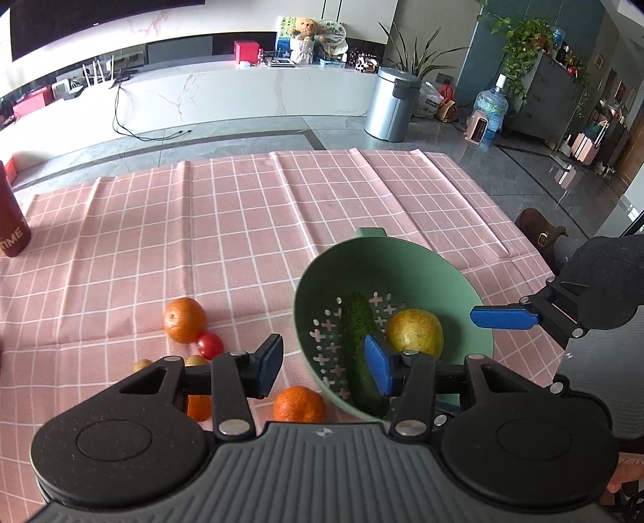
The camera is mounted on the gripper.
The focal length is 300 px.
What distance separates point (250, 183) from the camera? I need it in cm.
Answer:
roughly 47.0cm
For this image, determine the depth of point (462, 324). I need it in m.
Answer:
roughly 0.297m
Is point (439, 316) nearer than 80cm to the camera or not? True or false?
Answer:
true
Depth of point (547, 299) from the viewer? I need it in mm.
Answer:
roughly 158mm
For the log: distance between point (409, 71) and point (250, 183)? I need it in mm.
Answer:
roughly 1790mm
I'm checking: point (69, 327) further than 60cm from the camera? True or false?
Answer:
false
